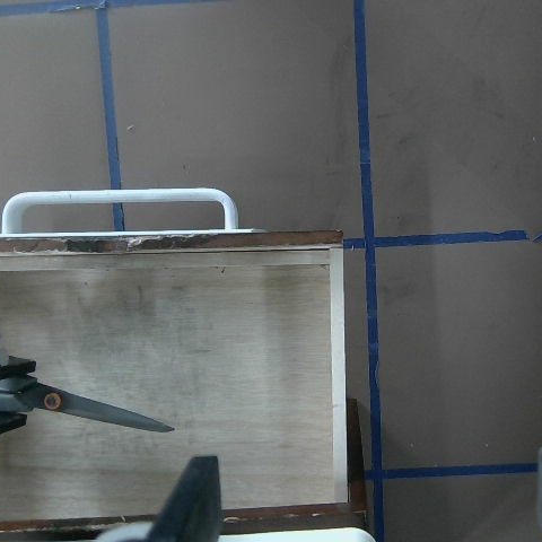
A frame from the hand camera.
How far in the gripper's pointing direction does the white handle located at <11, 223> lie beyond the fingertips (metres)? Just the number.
0.215
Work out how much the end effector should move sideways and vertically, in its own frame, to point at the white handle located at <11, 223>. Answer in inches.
9.6 left, 2.8 up
